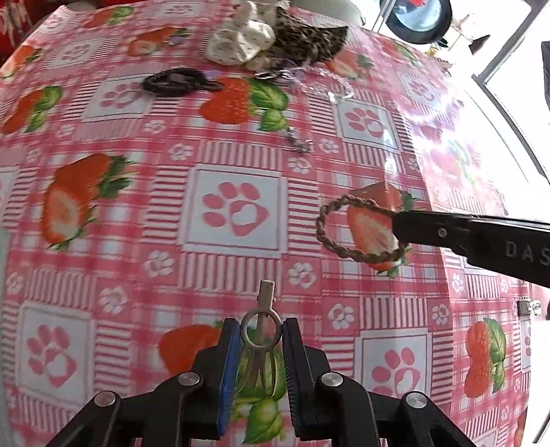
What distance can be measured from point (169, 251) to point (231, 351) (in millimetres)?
105

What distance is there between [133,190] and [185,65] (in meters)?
0.170

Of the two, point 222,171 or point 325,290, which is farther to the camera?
point 222,171

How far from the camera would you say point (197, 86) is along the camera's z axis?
0.789 feet

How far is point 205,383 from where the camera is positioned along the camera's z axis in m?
0.073

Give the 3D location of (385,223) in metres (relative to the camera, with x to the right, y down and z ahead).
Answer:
(0.094, -0.002, 0.221)

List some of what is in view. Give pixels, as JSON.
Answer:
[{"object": "beige ring-and-hand hair clip", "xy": [261, 330]}]

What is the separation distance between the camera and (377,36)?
40.4 cm

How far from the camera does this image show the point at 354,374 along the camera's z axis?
0.166 metres

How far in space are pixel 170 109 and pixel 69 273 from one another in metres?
0.167

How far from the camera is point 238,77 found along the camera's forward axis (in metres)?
0.266

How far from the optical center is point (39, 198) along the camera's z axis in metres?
0.170

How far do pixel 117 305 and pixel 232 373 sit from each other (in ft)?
0.375

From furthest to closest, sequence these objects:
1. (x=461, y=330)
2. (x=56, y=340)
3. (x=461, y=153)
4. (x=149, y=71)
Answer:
1. (x=461, y=153)
2. (x=149, y=71)
3. (x=461, y=330)
4. (x=56, y=340)

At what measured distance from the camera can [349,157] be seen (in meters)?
0.244

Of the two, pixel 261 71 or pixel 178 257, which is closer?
pixel 178 257

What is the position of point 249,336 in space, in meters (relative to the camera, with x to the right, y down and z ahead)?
(-0.012, 0.054, 0.125)

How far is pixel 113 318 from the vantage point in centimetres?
15.0
